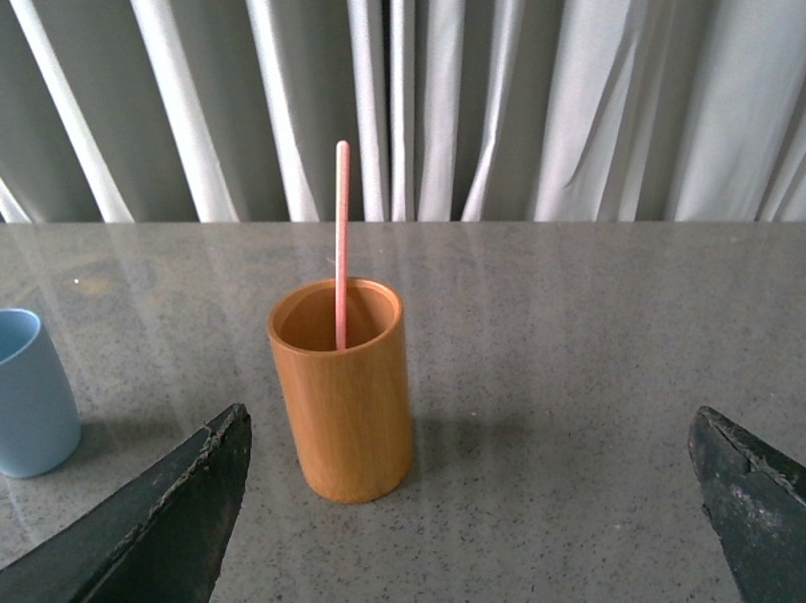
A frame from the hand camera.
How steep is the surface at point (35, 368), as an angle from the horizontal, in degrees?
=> Approximately 82°.
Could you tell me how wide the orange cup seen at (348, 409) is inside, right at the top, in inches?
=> Approximately 3 inches.
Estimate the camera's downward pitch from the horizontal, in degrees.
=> Approximately 34°.
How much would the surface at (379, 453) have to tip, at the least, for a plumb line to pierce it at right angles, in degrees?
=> Approximately 90°.
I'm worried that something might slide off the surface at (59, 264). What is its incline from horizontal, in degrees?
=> Approximately 0°.
